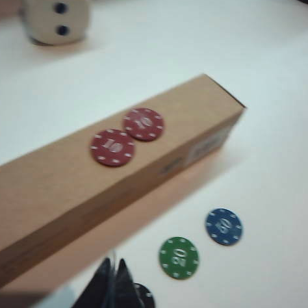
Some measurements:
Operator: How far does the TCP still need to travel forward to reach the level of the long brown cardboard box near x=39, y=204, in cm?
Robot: 10.7 cm.
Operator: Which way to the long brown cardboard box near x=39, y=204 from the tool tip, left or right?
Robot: Left.
